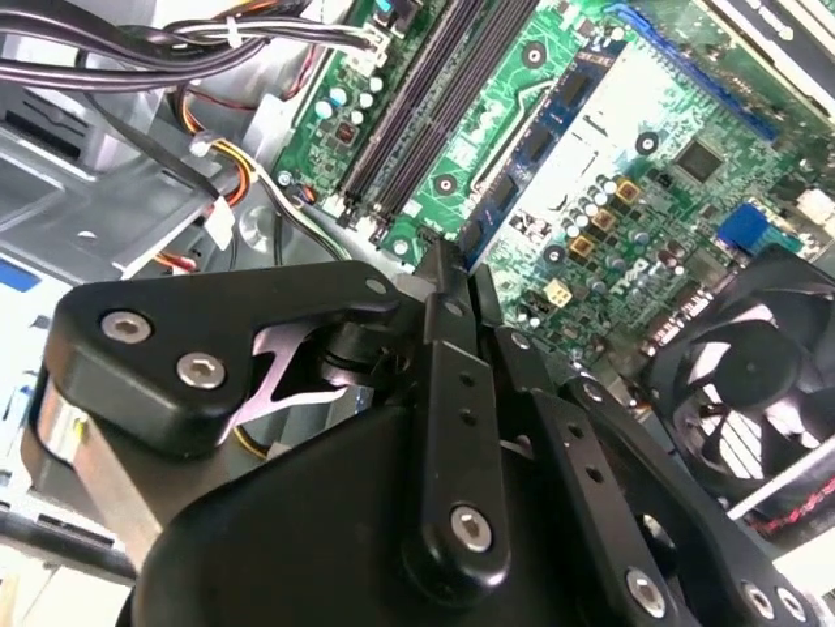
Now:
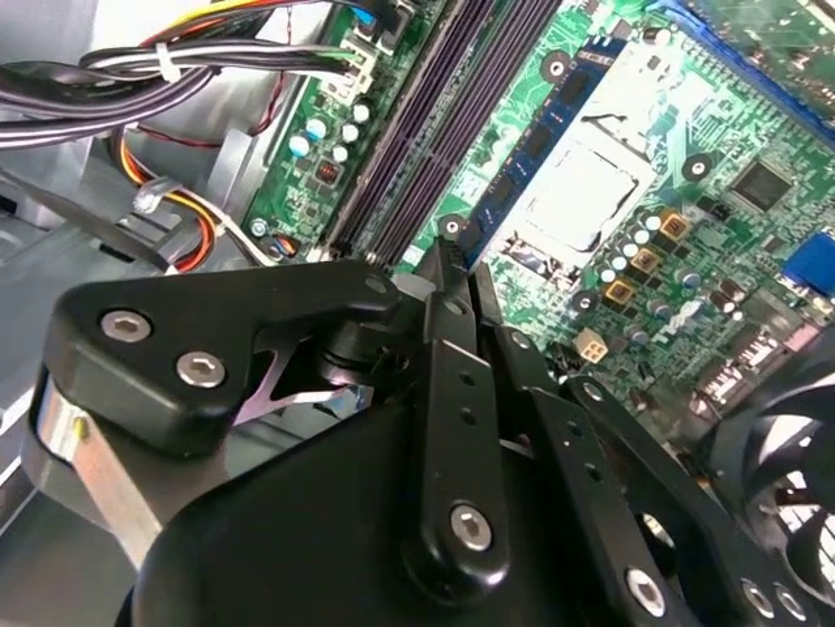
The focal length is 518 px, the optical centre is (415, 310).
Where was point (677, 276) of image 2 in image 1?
[631, 235]
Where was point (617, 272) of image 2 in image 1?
[581, 228]
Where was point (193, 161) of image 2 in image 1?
[232, 119]
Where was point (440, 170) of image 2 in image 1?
[437, 135]
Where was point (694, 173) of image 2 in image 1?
[645, 148]
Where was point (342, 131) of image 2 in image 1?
[359, 99]
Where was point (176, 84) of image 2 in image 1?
[237, 49]
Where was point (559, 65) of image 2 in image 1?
[536, 54]
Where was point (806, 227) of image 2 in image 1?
[736, 198]
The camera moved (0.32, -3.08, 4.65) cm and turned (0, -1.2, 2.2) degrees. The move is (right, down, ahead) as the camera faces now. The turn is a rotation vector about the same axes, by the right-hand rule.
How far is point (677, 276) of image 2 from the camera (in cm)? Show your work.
Match in image 1: (631, 235)
Lens distortion: small
Without the rotation = (631, 235) rotated by (0, 1.2, -2.2) degrees = (641, 226)
Shift in y = 226 - 276 = -50 px
Pixels from centre = 226 - 310 = -84 px
Depth = (focal length * move down - pixels from centre * move ahead) / shift = (518 * (-3.08) - (-84) * 4.65) / (-50) = (-1595.44 - (-390.6)) / (-50) = -1204.84 / (-50) = 24.1 cm
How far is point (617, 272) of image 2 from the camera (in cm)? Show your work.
Match in image 1: (581, 228)
Lens distortion: small
Without the rotation = (581, 228) rotated by (0, 1.2, -2.2) degrees = (590, 221)
Shift in y = 221 - 272 = -51 px
Pixels from centre = 221 - 310 = -89 px
Depth = (focal length * move down - pixels from centre * move ahead) / shift = (518 * (-3.08) - (-89) * 4.65) / (-51) = (-1595.44 - (-413.85)) / (-51) = -1181.59 / (-51) = 23.2 cm
